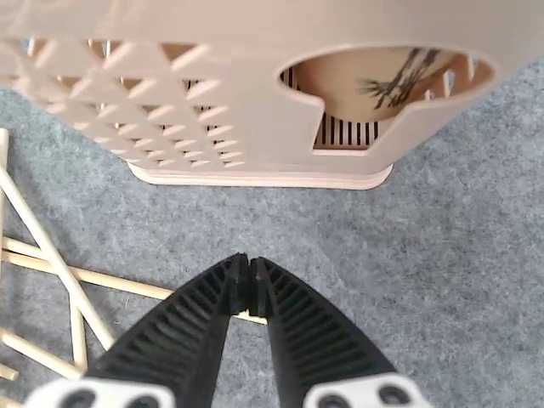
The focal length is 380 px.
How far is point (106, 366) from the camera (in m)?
0.08
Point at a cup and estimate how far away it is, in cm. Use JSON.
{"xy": [382, 82], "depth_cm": 10.2}
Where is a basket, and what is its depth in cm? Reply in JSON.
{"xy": [255, 102], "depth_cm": 10.6}
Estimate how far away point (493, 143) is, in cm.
20.9
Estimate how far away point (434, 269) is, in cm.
19.9
